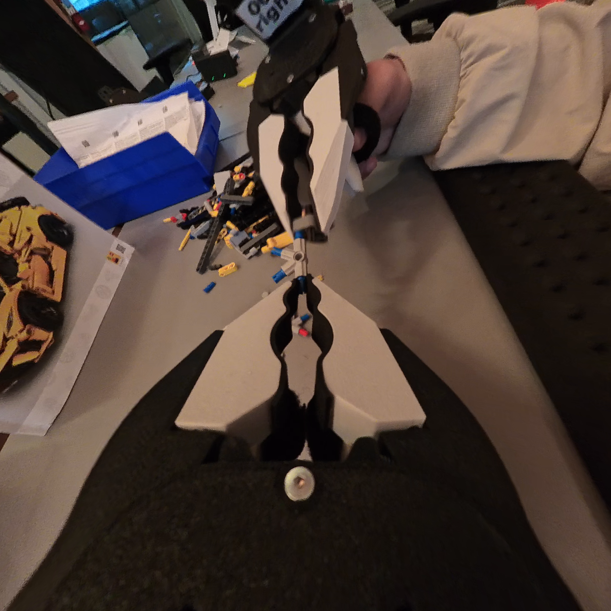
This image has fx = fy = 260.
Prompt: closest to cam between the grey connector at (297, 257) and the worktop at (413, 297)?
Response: The grey connector.

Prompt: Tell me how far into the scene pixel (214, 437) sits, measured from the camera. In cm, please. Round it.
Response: ~6 cm.

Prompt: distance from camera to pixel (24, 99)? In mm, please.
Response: ~3188 mm.

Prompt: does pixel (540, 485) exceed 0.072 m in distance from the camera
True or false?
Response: True.

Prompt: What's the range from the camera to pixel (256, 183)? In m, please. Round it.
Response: ~0.33 m.

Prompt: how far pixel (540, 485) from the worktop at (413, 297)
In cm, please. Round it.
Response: ~14 cm.

